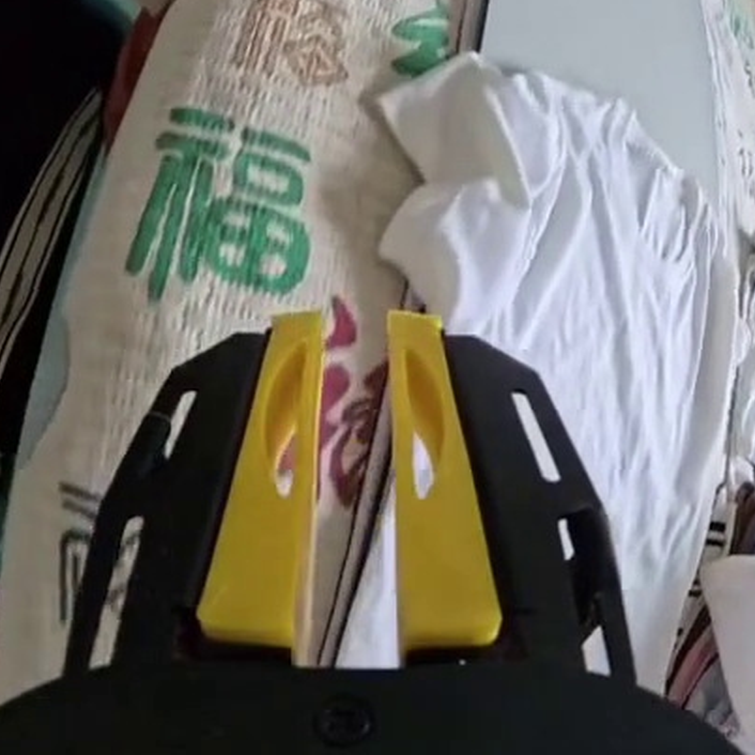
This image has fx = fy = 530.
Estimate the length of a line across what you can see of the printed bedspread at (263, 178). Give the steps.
Physical size ≈ 18.2 cm
Edges: (115, 143), (394, 210)
Apparent size = √((394 - 115)² + (210 - 143)²) = 287 px
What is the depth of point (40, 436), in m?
0.24
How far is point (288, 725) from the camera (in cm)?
4.5
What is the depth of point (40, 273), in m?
0.40
